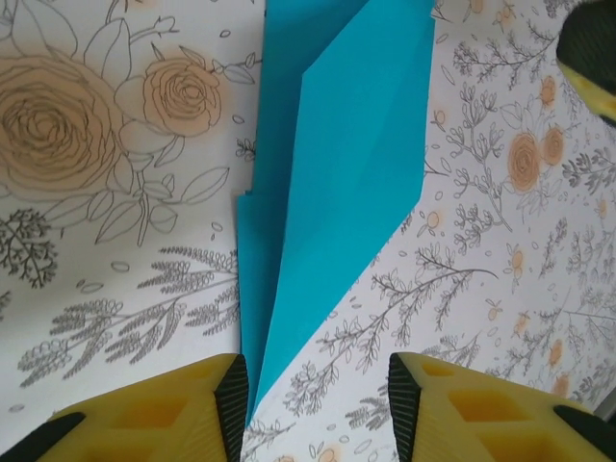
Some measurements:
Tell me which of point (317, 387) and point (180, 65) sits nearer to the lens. point (180, 65)
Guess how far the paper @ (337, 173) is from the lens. 6.0 inches
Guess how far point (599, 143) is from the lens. 12.2 inches
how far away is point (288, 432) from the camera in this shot 6.5 inches
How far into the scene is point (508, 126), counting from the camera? 9.3 inches
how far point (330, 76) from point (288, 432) 5.9 inches
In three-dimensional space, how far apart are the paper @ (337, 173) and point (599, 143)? 11.1 inches
